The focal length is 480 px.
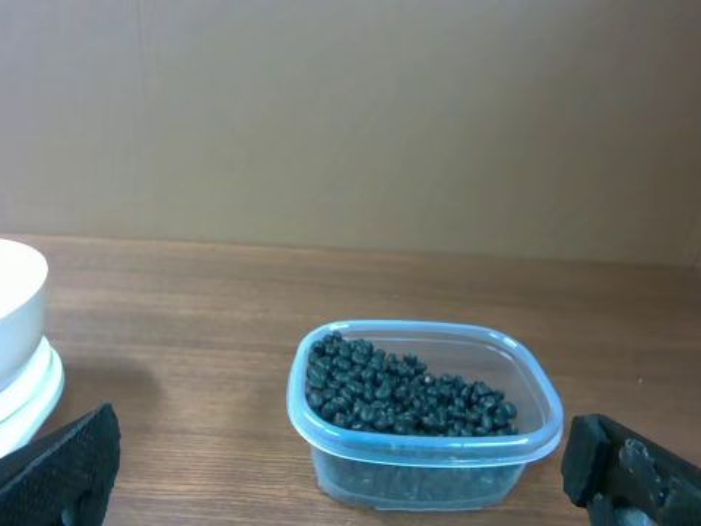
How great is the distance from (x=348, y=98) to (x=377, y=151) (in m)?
0.072

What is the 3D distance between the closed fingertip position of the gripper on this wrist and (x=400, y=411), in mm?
204

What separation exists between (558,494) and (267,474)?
0.626 feet

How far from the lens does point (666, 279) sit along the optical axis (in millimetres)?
619

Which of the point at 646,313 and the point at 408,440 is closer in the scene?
the point at 408,440

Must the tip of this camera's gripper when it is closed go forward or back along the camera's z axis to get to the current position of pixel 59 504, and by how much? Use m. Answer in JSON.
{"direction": "back", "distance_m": 0.017}

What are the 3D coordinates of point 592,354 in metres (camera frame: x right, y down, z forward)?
(0.233, 0.088, 0.455)

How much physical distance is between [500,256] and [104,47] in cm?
54.9

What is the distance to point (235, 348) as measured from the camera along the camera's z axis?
0.427 m

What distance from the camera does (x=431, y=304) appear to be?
0.519 meters

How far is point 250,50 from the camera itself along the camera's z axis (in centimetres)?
53.0

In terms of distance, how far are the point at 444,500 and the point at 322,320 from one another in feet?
0.772

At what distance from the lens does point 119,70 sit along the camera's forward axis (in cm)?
53.7

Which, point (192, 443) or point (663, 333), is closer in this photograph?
point (192, 443)

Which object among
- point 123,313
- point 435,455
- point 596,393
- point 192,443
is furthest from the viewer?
point 123,313

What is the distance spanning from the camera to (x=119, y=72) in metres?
0.538

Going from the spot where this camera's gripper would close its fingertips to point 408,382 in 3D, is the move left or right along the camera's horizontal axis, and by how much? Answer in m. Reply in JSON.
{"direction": "right", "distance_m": 0.039}

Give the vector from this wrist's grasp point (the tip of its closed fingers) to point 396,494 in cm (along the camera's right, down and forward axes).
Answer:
(2.6, 9.7, 17.4)

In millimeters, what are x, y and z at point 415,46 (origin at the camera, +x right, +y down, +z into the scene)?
(73, -244, 531)

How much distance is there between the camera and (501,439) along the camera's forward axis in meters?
0.250

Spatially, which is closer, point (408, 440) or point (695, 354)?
point (408, 440)

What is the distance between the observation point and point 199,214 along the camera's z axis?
0.616 metres

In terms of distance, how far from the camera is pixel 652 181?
0.607 meters

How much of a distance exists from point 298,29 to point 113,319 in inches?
14.28

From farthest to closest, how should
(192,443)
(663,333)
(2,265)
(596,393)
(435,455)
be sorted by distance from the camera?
(663,333)
(596,393)
(2,265)
(192,443)
(435,455)

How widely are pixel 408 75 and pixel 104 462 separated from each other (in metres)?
0.534

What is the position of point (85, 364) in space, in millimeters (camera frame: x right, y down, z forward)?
(-221, 85, 393)
